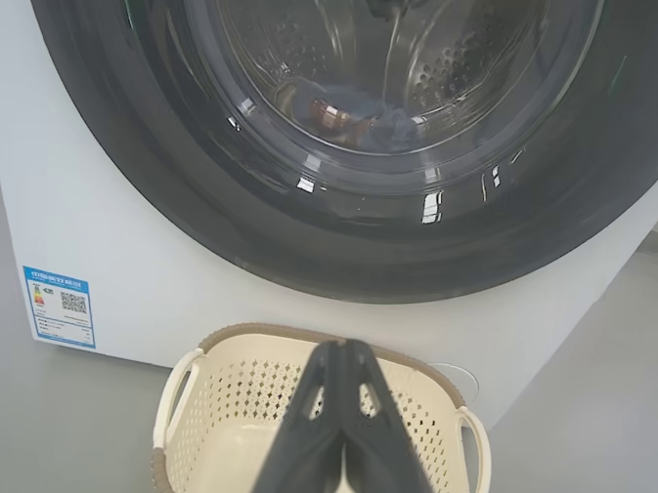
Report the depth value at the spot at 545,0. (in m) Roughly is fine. Somewhere near 0.35 m.
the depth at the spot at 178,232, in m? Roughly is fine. Estimated at 0.48 m.
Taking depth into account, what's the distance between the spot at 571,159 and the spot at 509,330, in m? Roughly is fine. That's roughly 0.21 m.
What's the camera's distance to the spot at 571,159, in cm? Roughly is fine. About 38 cm from the camera.
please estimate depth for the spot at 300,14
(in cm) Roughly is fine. Roughly 38 cm from the viewpoint.
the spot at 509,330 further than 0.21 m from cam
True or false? True.
